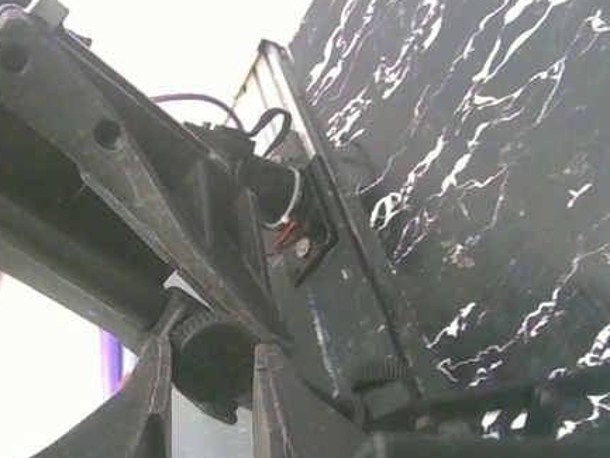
**Camera distance of the point at column 600, row 45? Give it in cm.**
38 cm

**Taking depth into account, what's the distance between the point at column 503, row 257 and the point at column 150, row 407? Give it in cm.**
33 cm

**Looking at this photo, what's the depth of the point at column 383, row 174? Give it in cm.**
52 cm

